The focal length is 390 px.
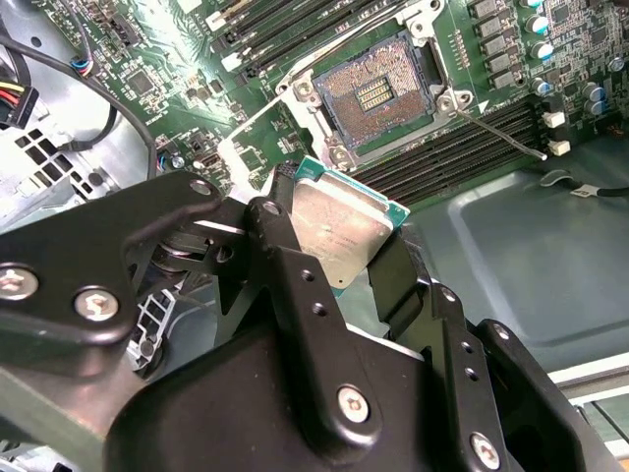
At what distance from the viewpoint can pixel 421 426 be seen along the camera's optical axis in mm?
77

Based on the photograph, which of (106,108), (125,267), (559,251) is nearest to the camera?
(125,267)

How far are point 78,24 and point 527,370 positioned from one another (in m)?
0.26

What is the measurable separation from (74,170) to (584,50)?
330mm

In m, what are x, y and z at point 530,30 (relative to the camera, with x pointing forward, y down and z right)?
(0.209, -0.110, 0.118)

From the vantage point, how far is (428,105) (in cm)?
23.4

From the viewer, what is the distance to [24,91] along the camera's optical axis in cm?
20.6

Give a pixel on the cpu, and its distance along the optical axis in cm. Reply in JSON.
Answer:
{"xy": [339, 235], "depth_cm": 14.8}

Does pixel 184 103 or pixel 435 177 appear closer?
pixel 184 103

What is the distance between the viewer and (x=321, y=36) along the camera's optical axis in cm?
21.4

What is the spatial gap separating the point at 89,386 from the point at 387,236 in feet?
0.37

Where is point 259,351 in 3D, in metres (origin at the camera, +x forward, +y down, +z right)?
(0.075, 0.023, -0.010)

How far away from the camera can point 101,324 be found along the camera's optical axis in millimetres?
61

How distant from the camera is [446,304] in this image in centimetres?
11.7

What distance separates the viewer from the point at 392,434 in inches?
2.80

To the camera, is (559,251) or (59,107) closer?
(559,251)

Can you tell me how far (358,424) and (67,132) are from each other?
0.28 metres

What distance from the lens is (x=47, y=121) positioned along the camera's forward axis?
0.842ft
